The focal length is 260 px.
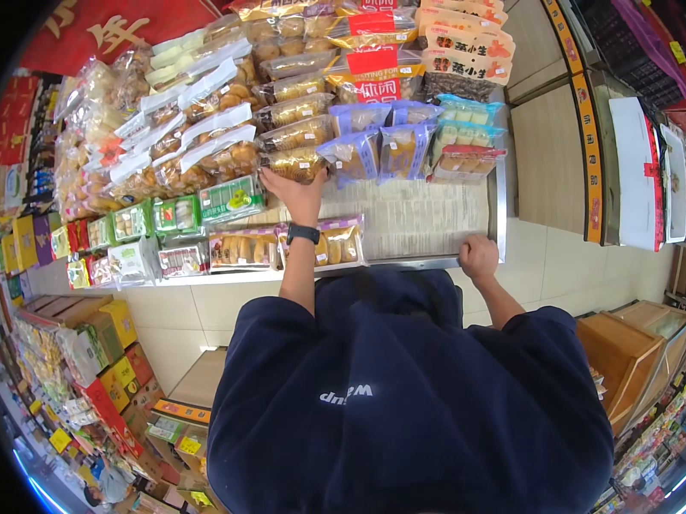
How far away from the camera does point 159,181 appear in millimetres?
515

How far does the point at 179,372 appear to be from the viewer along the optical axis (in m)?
1.73

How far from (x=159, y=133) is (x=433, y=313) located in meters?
0.72

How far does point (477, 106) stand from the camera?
45.0 cm

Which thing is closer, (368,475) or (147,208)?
(368,475)

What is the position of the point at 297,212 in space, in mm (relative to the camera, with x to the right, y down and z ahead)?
(-87, -84, 486)

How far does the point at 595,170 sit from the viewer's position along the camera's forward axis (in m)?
0.58

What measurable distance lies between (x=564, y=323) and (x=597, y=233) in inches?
28.35

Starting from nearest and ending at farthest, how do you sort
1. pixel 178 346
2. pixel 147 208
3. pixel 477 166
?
pixel 477 166 → pixel 147 208 → pixel 178 346

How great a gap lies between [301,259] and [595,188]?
1.04m

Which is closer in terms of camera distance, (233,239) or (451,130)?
(451,130)

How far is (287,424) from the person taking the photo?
20.7 centimetres

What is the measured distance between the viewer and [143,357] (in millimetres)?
1605

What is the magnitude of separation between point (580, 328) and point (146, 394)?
333.2 cm

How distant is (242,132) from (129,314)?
207.9 cm

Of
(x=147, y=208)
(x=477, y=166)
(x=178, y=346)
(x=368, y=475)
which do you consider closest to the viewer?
(x=368, y=475)

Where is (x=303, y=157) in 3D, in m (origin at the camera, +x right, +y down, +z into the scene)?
(-0.085, -0.208, 0.520)

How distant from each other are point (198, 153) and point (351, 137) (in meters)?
0.32

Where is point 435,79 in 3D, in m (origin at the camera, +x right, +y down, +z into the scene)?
(0.180, -0.369, 0.424)

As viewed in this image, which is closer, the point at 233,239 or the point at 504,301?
the point at 504,301

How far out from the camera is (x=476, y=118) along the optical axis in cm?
46.2

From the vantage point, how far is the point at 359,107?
0.44m

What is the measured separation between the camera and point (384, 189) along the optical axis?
62.4 centimetres
